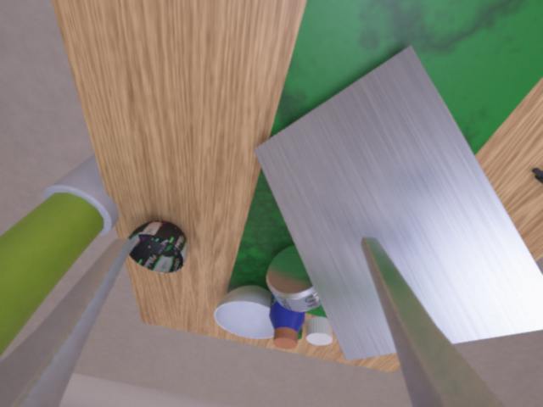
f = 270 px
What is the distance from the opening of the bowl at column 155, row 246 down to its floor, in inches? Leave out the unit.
1.5
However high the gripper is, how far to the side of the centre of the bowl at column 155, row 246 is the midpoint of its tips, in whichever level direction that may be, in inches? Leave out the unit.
9.6
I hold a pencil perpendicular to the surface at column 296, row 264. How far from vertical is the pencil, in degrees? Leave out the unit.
90
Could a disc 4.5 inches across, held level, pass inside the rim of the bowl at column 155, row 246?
No.
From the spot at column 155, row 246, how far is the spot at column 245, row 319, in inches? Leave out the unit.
7.9
